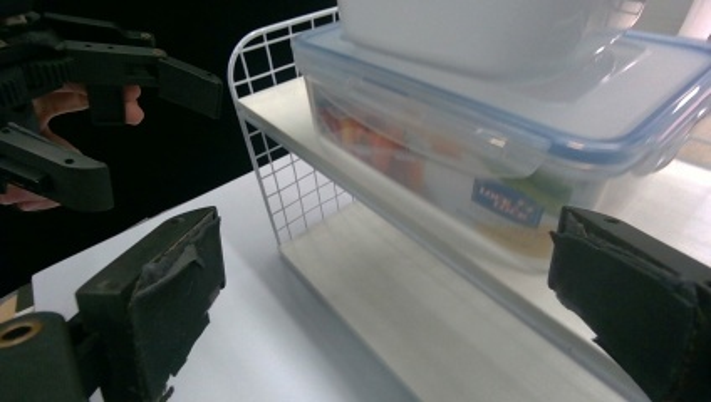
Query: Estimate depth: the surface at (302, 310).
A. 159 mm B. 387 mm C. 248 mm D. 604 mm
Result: B
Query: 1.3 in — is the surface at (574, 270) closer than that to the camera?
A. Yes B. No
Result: B
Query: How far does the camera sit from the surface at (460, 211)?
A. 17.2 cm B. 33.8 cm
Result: A
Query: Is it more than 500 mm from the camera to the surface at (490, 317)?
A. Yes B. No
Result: B
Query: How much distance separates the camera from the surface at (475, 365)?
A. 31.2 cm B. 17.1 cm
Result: A
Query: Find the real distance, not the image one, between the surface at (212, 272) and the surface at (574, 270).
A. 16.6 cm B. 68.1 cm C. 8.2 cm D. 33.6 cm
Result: C
